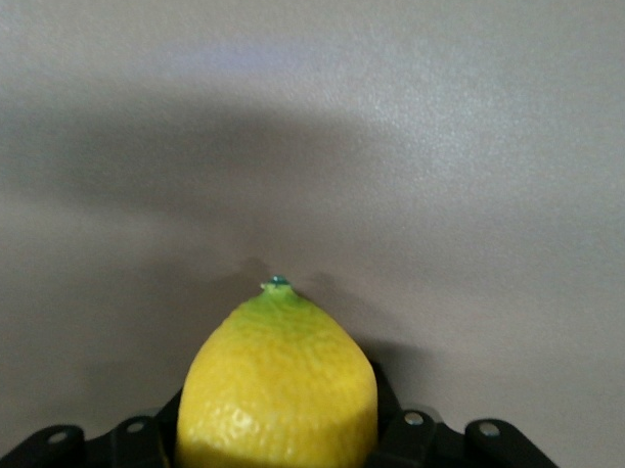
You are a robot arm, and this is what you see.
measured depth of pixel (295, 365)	104 millimeters
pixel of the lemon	(278, 390)
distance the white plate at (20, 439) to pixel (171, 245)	white plate not visible
